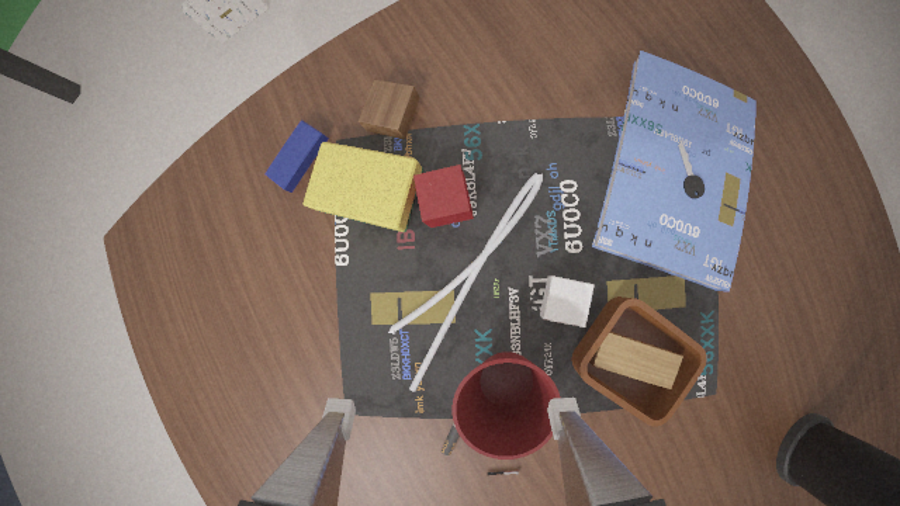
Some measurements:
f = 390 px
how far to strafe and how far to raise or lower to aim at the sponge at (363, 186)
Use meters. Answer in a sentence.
The move is 0.081 meters left and 0.001 meters up.
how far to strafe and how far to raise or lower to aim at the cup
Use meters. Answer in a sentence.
The move is 0.051 meters right and 0.177 meters down.
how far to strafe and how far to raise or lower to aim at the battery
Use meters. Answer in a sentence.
The move is 0.000 meters left and 0.209 meters down.
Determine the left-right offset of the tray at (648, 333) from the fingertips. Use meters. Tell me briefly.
Best guess: 0.188 meters right.
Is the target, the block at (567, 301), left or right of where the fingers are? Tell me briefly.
Right!
